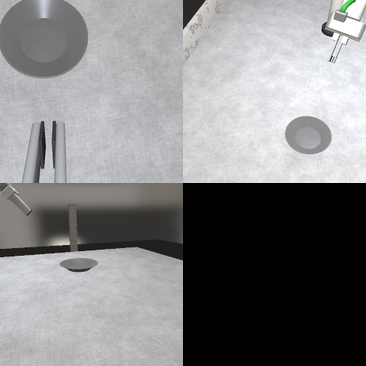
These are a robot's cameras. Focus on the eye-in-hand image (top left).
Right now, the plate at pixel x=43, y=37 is 251 mm from the gripper tips.
